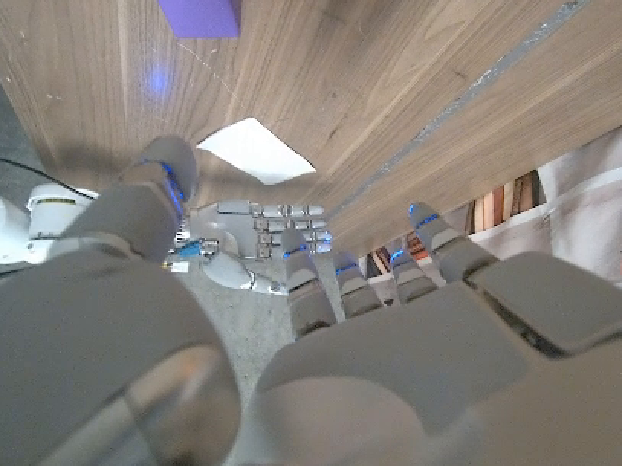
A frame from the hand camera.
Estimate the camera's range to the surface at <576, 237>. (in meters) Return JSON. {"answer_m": 0.489}
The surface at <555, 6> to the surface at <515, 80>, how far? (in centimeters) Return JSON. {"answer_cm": 8.9}
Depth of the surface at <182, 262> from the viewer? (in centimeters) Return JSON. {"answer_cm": 48.3}
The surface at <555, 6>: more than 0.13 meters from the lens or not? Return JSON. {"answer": true}
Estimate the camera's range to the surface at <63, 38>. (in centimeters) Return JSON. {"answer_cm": 34.4}
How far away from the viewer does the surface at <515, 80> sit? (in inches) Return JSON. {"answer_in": 14.4}
